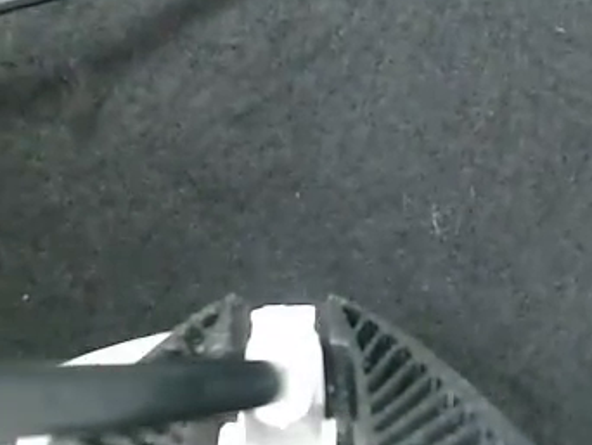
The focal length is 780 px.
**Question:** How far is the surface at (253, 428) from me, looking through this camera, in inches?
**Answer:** 4.9 in

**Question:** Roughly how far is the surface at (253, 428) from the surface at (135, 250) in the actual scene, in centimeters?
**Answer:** 5.3 cm

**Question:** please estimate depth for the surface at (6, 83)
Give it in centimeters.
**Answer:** 16.7 cm

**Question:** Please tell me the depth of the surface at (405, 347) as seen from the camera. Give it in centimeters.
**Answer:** 11.6 cm

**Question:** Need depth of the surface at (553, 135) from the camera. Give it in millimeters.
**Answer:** 169 mm

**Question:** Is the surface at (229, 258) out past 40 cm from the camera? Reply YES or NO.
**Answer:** NO

